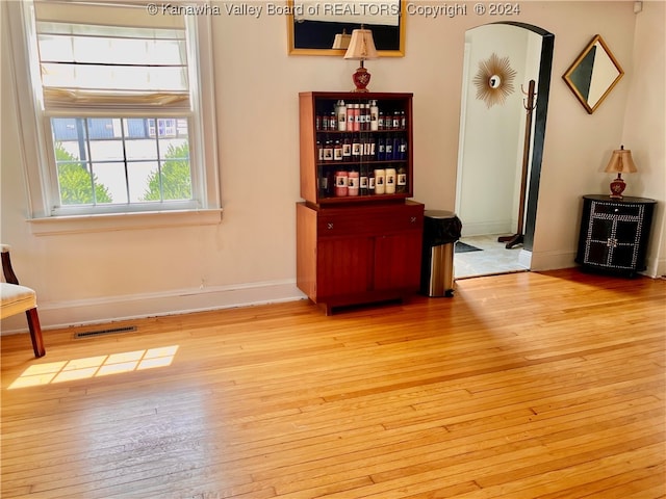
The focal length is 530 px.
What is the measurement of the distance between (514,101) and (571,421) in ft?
16.0

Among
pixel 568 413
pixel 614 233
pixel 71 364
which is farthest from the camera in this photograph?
pixel 614 233

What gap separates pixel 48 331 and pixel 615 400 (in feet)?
12.4

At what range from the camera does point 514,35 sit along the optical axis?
6.39 metres

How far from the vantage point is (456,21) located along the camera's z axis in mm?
4566

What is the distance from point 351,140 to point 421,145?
838mm

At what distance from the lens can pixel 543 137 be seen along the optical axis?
521 centimetres

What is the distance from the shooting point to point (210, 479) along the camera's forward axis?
7.54 feet

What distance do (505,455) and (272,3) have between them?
11.4 feet

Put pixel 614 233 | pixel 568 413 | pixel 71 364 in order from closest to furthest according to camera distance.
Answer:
pixel 568 413 < pixel 71 364 < pixel 614 233

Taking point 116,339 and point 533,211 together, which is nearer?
point 116,339

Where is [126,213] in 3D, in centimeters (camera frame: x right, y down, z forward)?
(-154, -27, 395)

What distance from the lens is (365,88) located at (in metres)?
4.23

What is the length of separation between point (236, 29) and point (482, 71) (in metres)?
3.52

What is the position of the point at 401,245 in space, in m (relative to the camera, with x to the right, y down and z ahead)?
(0.56, -0.03, 4.34)

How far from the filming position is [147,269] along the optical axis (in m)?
4.11

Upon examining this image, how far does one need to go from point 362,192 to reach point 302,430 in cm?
213

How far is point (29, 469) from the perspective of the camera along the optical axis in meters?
2.36

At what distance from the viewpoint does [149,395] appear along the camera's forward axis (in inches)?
118

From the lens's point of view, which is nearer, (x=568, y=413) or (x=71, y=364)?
(x=568, y=413)

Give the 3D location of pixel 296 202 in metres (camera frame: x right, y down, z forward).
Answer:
(-0.31, -0.39, 4.41)

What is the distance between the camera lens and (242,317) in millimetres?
4188

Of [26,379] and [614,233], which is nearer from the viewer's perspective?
[26,379]
